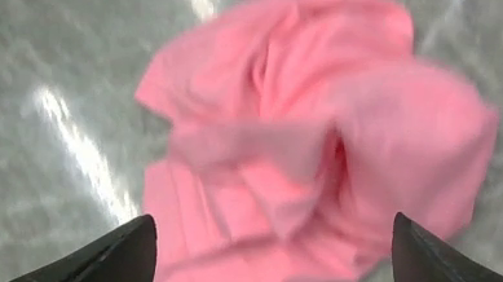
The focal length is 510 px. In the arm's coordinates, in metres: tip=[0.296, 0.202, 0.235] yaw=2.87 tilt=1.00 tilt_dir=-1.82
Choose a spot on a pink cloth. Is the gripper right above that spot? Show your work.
Pink cloth: pixel (314, 130)
Going straight down, the gripper lands at: (291, 229)
Offset right in the image ≈ 0.014 m
Offset up in the image ≈ 0.051 m
Image right, in the arm's axes = (cos(yaw), sin(yaw)) = (cos(2.87), sin(2.87)) = (-0.963, 0.268)
Image up, in the arm's axes = (-sin(yaw), cos(yaw)) = (-0.268, -0.963)
Move = offset right * image right + offset up * image up = 0.014 * (-0.963, 0.268) + 0.051 * (-0.268, -0.963) = (-0.027, -0.045) m
Goal = tip + move = (0.296, 0.202) + (-0.027, -0.045) = (0.269, 0.157) m
Distance to move = sqrt((-0.027)^2 + (-0.045)^2) = 0.052 m
Lined up (within 0.02 m)? 0.052 >= 0.02, so no
